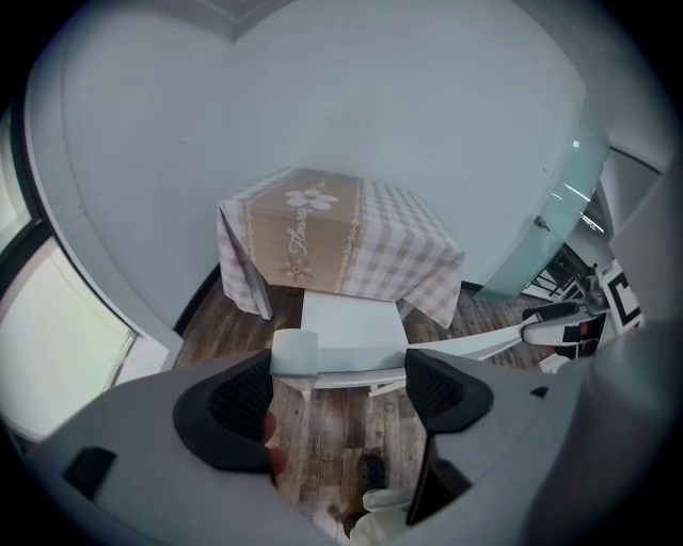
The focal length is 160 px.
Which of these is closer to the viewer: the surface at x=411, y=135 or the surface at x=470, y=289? the surface at x=411, y=135
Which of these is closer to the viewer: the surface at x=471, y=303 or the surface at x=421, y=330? the surface at x=421, y=330
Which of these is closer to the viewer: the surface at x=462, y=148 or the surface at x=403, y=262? the surface at x=403, y=262
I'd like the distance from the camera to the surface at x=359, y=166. about 0.858 meters
